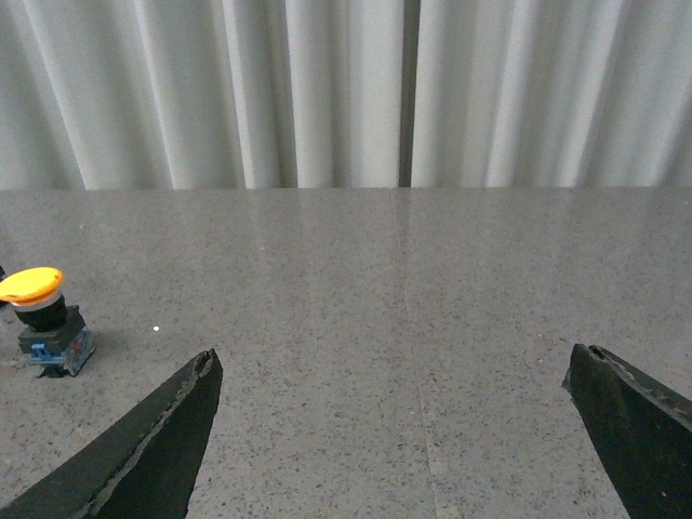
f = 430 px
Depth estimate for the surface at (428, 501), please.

About 23.8 cm

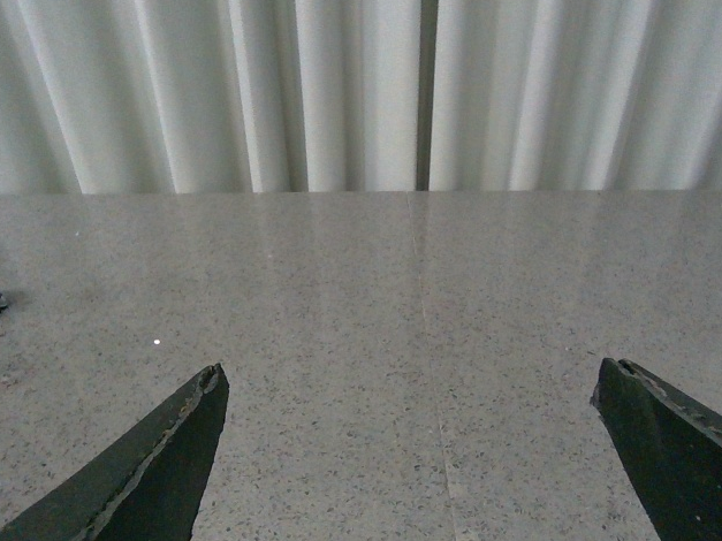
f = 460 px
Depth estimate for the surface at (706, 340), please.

About 36.8 cm

